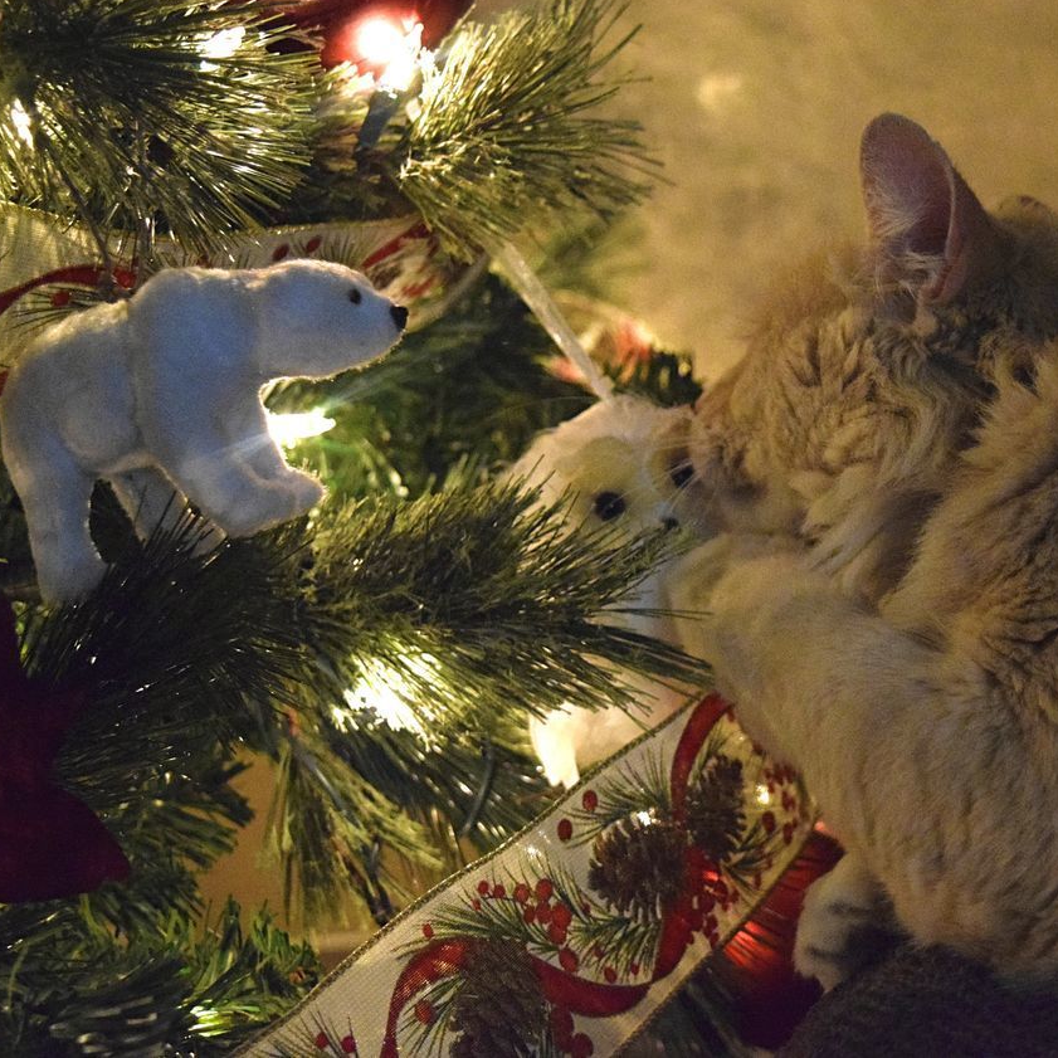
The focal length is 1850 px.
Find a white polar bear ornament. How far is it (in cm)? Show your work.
Position in the image: (178, 403)
Edges: (20, 500), (367, 283)
Apparent span = √((367 - 20)² + (500 - 283)²) = 409 px
Real span ≈ 11.5 cm
Distance from the camera = focal length × real span / apparent span = 1850 × 11.5 / 409 = 52.0 cm
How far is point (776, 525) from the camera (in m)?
0.71
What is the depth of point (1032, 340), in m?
0.65
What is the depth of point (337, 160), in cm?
68.3
